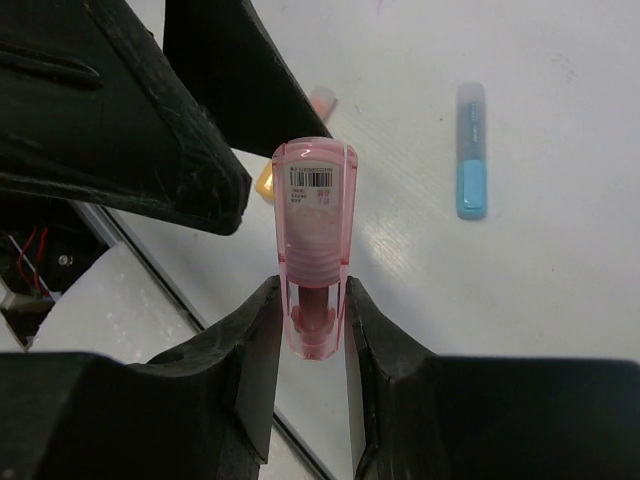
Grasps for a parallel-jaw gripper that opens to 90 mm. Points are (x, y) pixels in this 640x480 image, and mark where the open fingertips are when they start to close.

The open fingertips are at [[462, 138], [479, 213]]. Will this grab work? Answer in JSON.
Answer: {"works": false, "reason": "slips"}

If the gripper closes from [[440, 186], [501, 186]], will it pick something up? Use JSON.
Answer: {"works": true}

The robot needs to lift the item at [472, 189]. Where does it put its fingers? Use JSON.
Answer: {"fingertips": [[445, 177], [496, 177]]}

